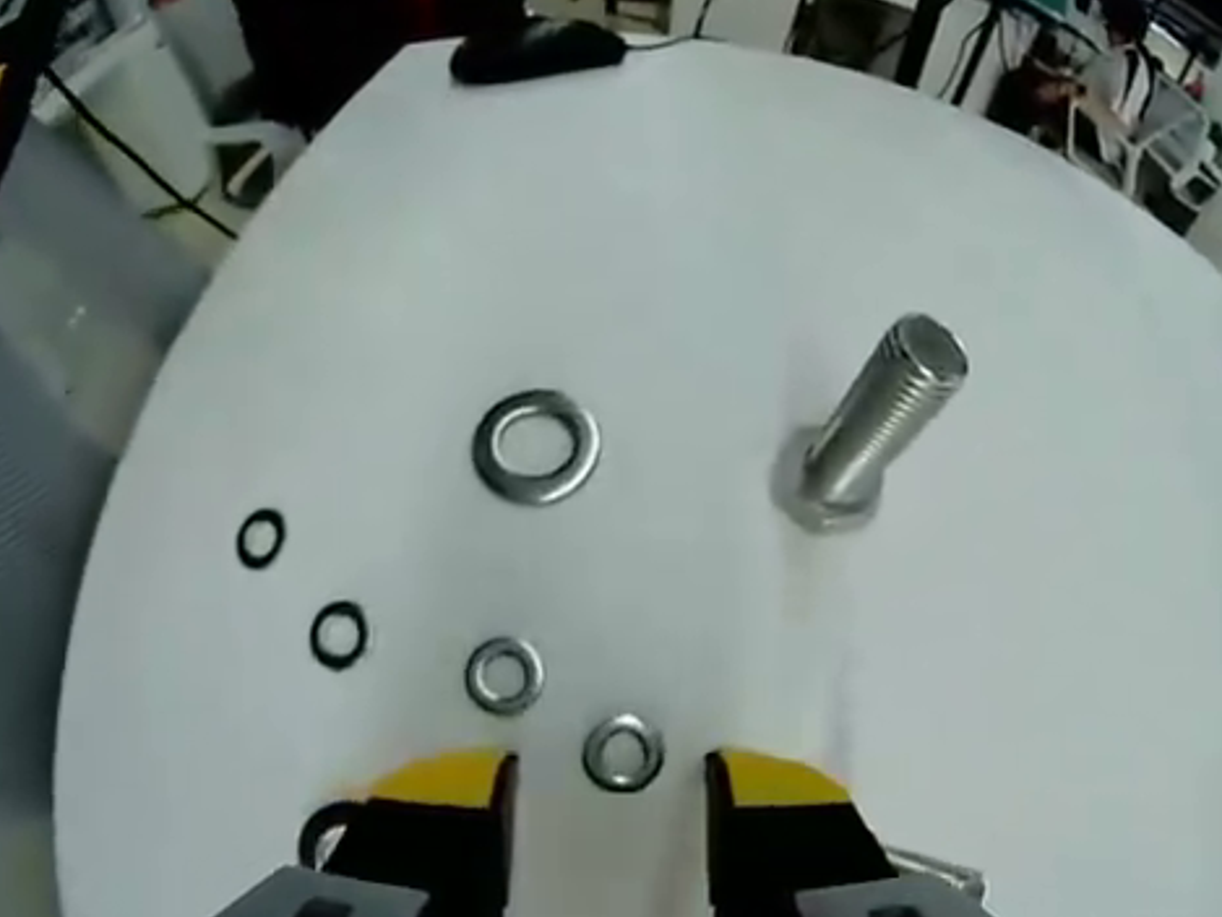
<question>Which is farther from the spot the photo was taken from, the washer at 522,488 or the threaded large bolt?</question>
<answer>washer</answer>
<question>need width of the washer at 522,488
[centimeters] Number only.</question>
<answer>3.5</answer>
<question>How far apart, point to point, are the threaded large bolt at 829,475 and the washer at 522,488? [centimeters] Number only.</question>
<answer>8.0</answer>
